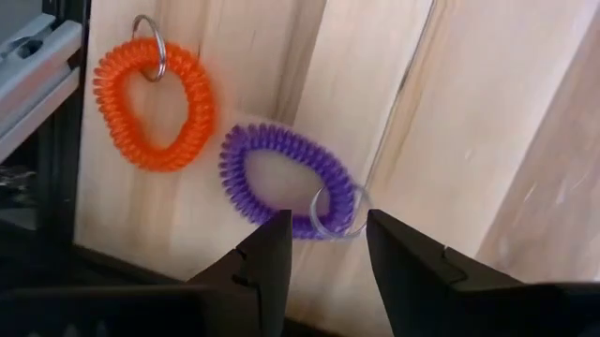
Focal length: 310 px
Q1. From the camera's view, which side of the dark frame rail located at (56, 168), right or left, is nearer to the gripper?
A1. right

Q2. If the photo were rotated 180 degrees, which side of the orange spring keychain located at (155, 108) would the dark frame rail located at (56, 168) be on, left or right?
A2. right

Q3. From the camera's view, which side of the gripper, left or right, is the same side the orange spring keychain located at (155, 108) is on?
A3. left

